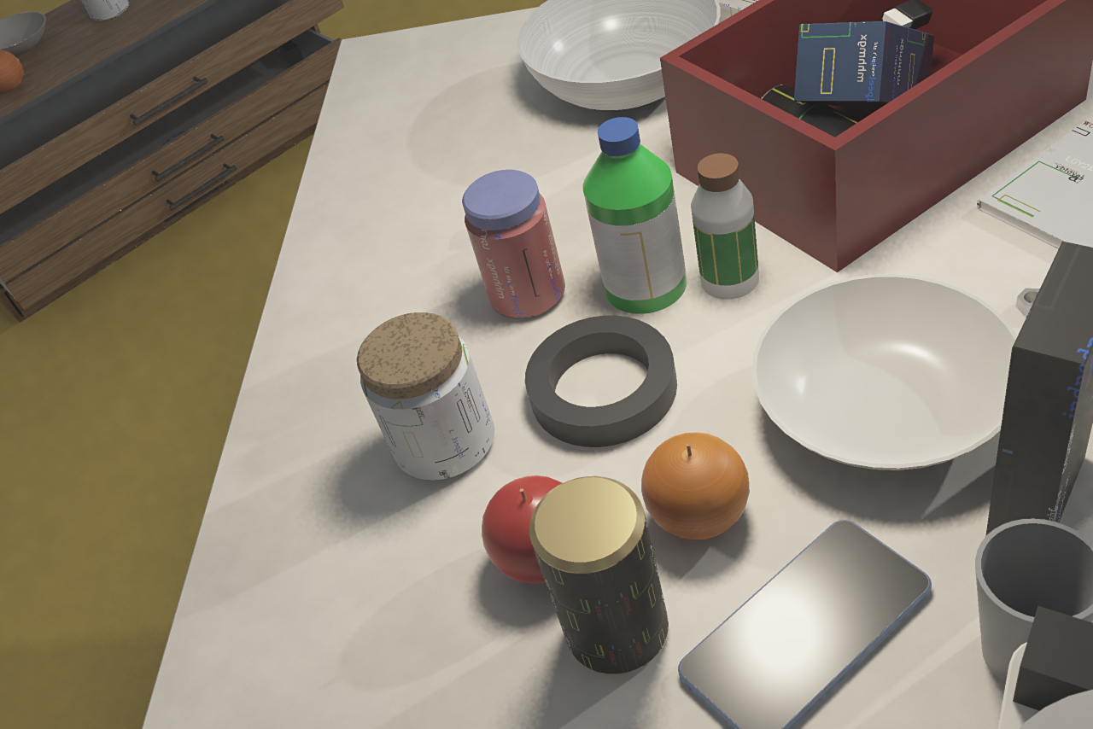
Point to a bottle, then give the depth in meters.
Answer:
(634, 222), 0.849 meters

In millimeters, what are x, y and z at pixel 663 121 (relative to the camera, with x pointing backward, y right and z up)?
(-1094, 112, 234)

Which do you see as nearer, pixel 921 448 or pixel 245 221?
pixel 921 448

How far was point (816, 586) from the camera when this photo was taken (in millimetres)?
709

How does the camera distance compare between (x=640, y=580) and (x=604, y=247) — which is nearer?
(x=640, y=580)

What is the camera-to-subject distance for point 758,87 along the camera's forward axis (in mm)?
1024

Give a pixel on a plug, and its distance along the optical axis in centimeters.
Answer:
[909,14], 98.5 centimeters

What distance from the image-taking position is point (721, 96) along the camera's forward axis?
2.968ft

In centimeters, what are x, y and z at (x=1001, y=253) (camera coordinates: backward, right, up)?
(-88.6, 35.4, 8.6)

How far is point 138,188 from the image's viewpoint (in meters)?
2.350

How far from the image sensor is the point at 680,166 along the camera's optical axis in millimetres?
1022

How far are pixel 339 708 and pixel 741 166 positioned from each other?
1.730 feet

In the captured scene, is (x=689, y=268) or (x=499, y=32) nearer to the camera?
(x=689, y=268)

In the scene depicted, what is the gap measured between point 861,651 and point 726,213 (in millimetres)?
338

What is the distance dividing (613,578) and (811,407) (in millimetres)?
254

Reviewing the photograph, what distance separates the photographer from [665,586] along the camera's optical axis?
0.740 meters

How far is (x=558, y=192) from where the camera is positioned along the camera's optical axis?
104.9 centimetres

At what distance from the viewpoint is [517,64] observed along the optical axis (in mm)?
1217

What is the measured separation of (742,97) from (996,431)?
32.9 cm
